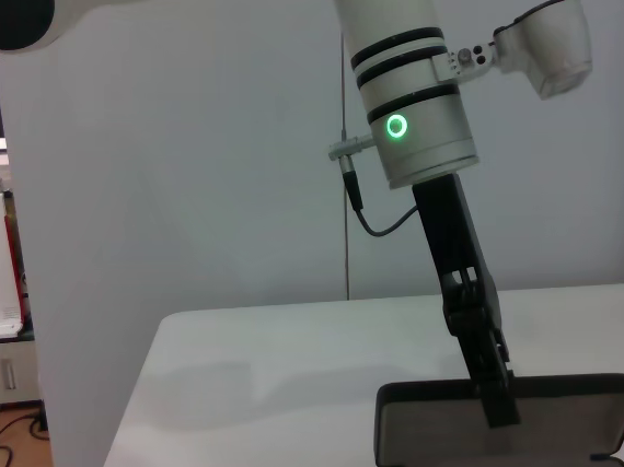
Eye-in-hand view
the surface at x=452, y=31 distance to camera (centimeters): 77.0
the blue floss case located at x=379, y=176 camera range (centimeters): Blue floss case not found.
